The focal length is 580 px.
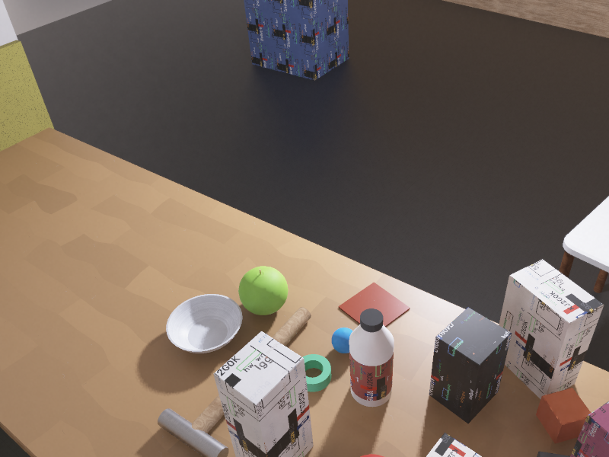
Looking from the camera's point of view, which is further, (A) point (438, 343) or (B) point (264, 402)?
(A) point (438, 343)

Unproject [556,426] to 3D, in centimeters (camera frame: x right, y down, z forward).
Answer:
(32.7, 25.7, 74.9)

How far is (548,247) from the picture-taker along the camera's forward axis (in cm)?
223.8

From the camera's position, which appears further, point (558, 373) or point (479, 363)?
point (558, 373)

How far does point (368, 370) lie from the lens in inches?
30.49

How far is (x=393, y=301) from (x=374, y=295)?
3.4cm

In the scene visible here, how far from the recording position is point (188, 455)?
2.578 ft

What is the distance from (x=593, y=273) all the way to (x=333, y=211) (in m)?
1.046

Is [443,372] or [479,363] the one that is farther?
[443,372]

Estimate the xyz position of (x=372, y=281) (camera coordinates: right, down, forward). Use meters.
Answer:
(0.121, 0.094, 1.023)

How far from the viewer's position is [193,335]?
948 millimetres

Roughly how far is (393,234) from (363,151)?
657 mm

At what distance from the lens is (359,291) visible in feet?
3.302

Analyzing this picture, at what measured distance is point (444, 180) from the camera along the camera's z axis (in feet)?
8.646

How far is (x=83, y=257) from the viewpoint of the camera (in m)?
1.130

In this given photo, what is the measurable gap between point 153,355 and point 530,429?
1.881ft

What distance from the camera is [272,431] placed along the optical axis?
0.673 metres
